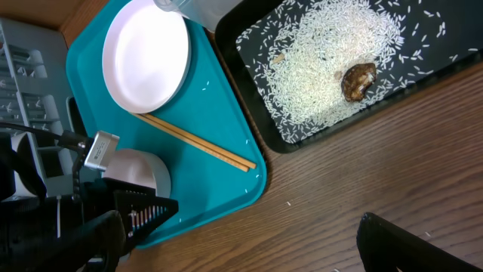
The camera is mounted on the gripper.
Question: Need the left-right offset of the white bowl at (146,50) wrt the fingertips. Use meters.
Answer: left 0.157 meters

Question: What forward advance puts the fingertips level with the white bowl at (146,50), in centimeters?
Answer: about 35.5 centimeters

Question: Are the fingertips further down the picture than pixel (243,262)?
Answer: no

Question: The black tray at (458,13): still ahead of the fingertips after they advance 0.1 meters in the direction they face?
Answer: yes

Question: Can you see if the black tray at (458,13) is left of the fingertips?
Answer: no

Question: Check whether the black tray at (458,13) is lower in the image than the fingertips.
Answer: no

